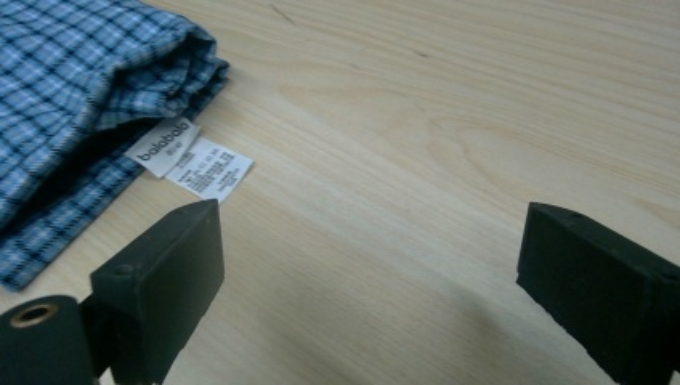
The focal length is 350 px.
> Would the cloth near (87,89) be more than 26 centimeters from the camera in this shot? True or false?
False.
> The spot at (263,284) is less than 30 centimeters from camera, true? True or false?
True.
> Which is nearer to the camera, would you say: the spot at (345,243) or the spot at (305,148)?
The spot at (345,243).
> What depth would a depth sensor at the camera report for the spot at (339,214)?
13.3 centimeters.
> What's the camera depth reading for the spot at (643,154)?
14.1 centimeters.
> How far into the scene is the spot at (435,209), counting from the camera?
13.3 centimeters.
